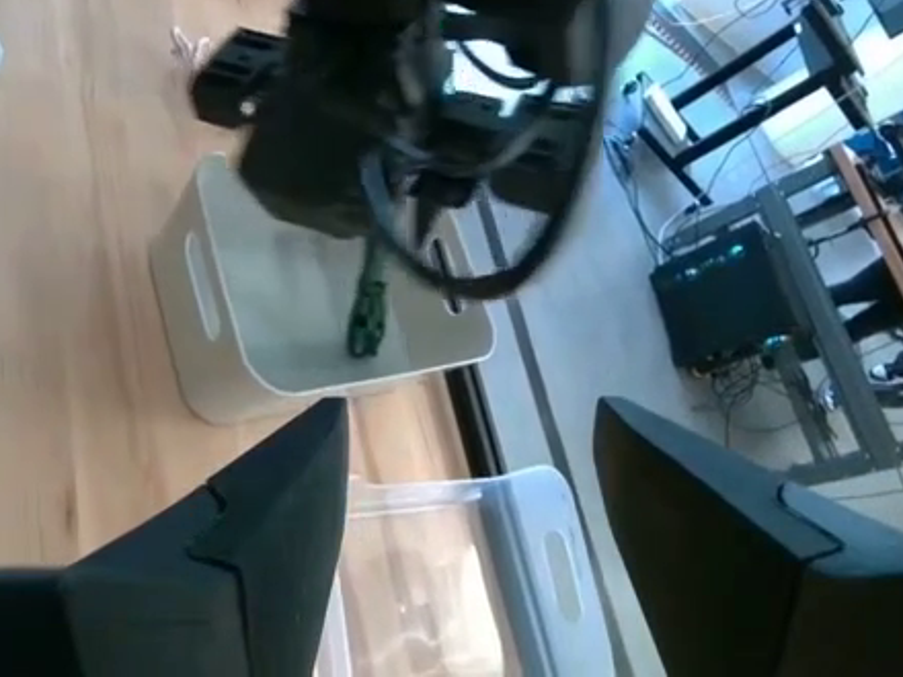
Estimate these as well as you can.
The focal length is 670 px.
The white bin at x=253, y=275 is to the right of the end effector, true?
no
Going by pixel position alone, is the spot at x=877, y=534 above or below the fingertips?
below
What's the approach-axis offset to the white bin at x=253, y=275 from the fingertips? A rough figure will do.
0.32 m
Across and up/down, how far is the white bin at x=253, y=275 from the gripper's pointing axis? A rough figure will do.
left by 0.12 m / down by 0.08 m
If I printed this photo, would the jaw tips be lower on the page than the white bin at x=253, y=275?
yes
